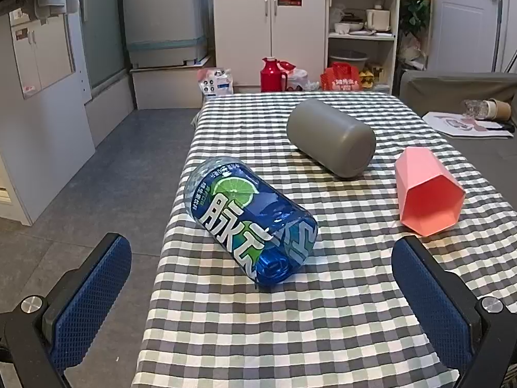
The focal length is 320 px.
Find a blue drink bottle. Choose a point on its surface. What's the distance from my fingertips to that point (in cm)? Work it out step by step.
Where the fingertips would meet: at (260, 229), depth ≈ 13.1 cm
Blue drink bottle: at (254, 220), depth ≈ 22.0 cm
Ahead = object depth - fingertip depth = 22.0 - 13.1 = 8.9 cm
Right of the fingertips ≈ -0.4 cm
Down from the fingertips ≈ 1.7 cm
Distance = √(ahead² + right² + down²) = √(8.9² + (-0.4)² + 1.7²) = 9.1 cm
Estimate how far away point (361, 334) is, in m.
0.193
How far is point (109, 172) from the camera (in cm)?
135.8
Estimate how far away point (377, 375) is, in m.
0.161
